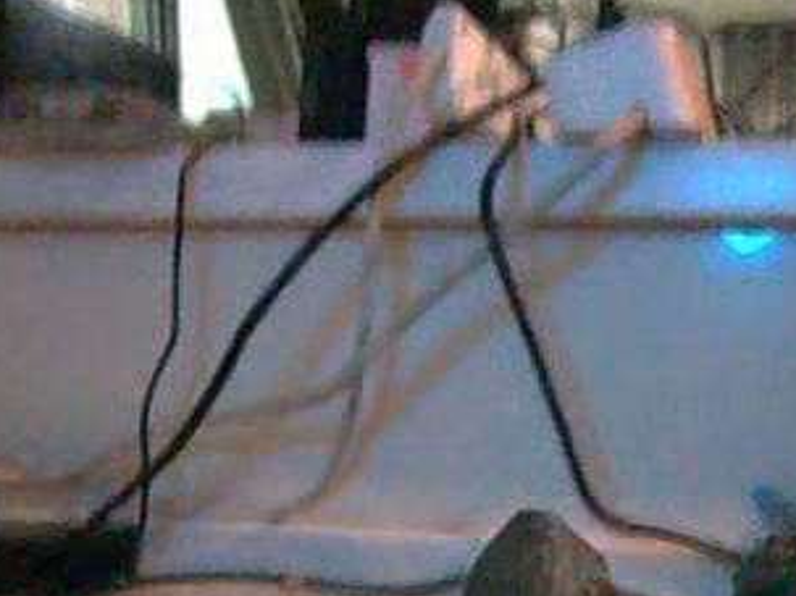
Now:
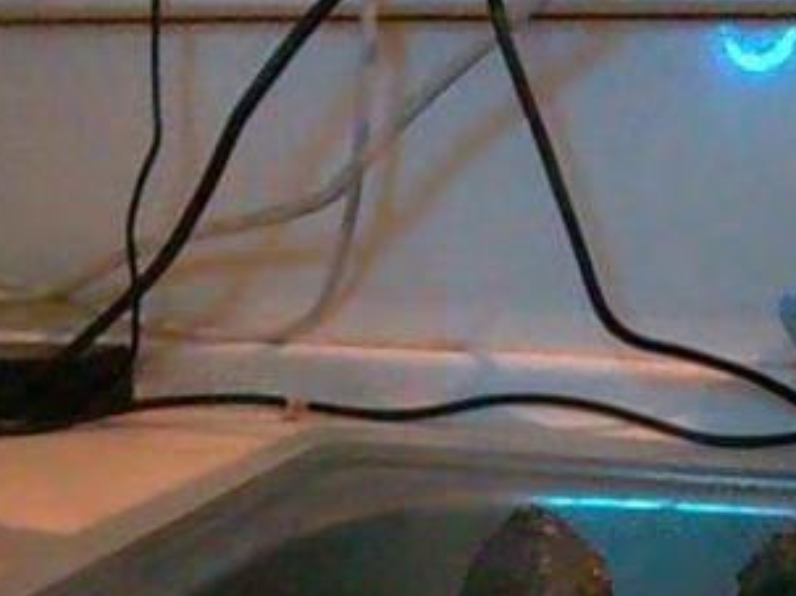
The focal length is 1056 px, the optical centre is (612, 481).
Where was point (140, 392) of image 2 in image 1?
[145, 569]
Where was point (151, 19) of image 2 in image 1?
[175, 229]
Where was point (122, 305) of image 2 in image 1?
[132, 486]
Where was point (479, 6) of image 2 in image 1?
[475, 218]
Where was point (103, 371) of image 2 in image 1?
[112, 549]
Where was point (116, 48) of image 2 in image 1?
[141, 254]
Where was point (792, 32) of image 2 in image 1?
[762, 242]
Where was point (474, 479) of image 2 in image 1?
out of view
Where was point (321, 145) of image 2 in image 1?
[327, 341]
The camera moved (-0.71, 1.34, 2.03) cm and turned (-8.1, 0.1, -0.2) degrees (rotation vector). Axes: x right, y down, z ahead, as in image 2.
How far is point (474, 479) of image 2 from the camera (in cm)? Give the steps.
Same point in image 1: out of view, so can't triangulate
Depth ≈ 45.7 cm
